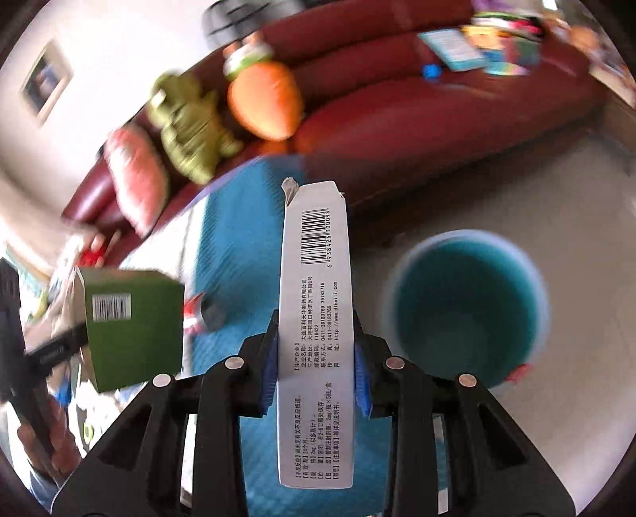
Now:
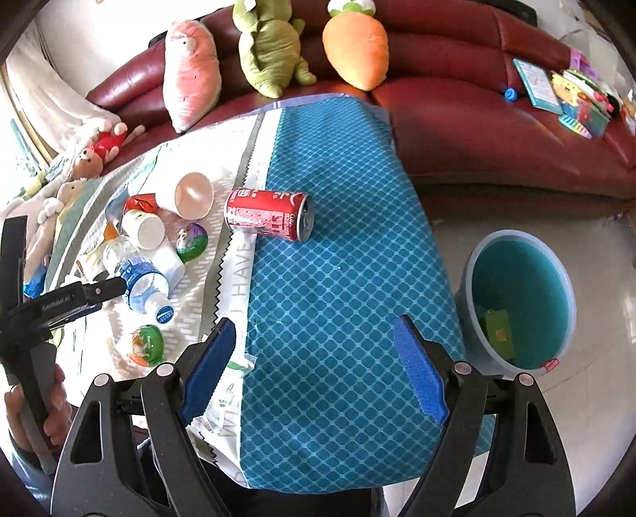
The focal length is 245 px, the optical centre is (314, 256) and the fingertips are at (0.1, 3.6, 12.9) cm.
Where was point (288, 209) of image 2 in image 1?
[193, 311]
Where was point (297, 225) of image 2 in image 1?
[203, 323]
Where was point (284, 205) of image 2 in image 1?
[191, 308]
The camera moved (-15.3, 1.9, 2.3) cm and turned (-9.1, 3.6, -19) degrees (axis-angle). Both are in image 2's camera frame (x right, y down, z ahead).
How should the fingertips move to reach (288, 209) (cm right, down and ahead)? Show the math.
Match in image 1: (193, 311)
Lens distortion: too large to triangulate
Depth by eye ≈ 24.3 cm
Right of the camera = (x - centre x) · depth / focal length = (288 - 314) · 24.3 / 245 = -2.6 cm
Down from the camera = (y - centre y) · depth / focal length = (209 - 256) · 24.3 / 245 = -4.7 cm
From the fingertips = (right, down, depth) - fingertips = (-2.6, -4.7, 24.3) - (0.1, 3.6, 12.9) = (-2.7, -8.3, 11.4) cm
Between the fingers? no
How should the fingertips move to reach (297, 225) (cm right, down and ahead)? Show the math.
Match in image 1: (203, 323)
Lens distortion: too large to triangulate
Depth by eye ≈ 24.6 cm
Right of the camera = (x - centre x) · depth / focal length = (297 - 314) · 24.6 / 245 = -1.7 cm
Down from the camera = (y - centre y) · depth / focal length = (225 - 256) · 24.6 / 245 = -3.1 cm
From the fingertips = (right, down, depth) - fingertips = (-1.7, -3.1, 24.6) - (0.1, 3.6, 12.9) = (-1.8, -6.7, 11.7) cm
Between the fingers? no
